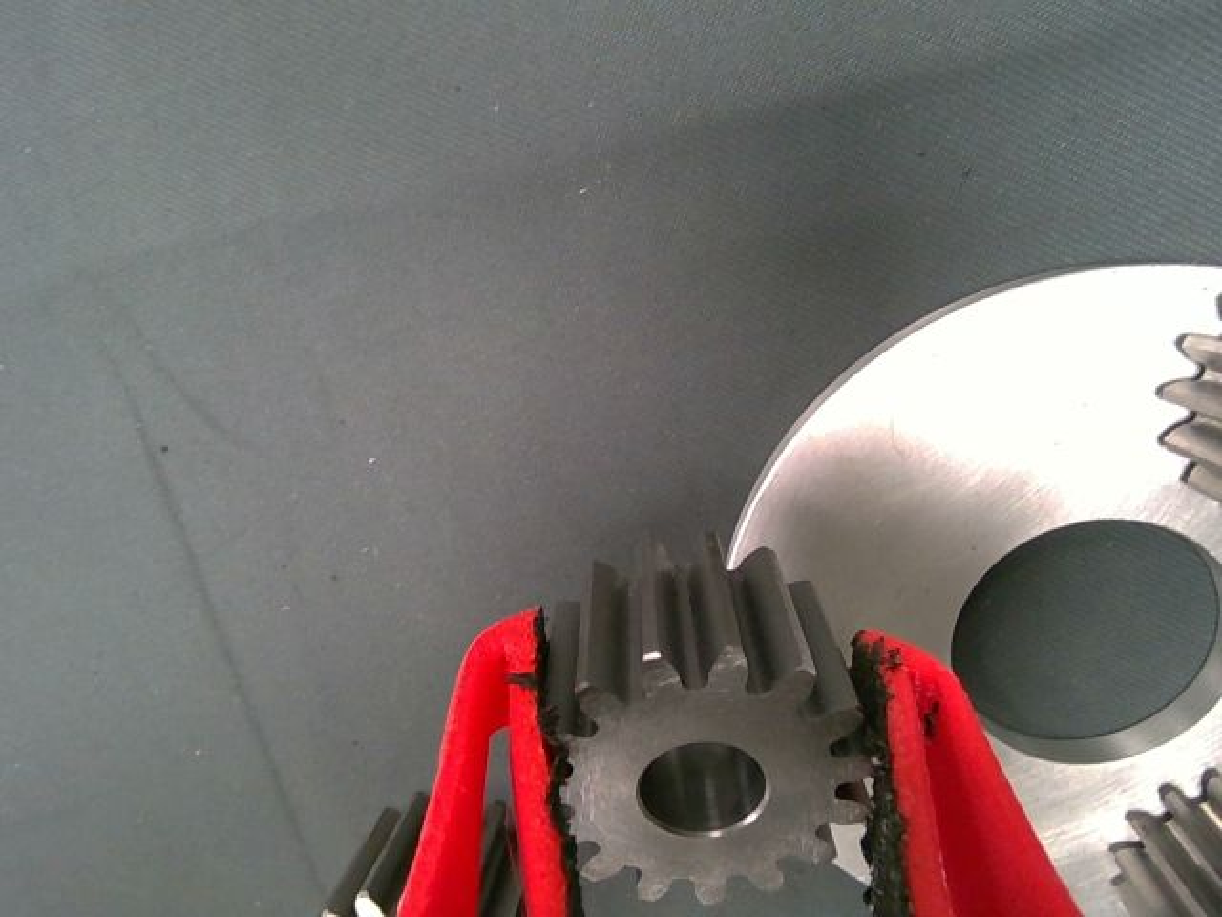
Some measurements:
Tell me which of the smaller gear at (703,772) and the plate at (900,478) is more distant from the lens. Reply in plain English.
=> Between the smaller gear at (703,772) and the plate at (900,478), the more distant from the lens is the plate.
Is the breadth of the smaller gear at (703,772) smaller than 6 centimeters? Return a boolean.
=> true
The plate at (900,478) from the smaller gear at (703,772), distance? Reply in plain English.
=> The plate at (900,478) and the smaller gear at (703,772) are 0.07 meters apart.
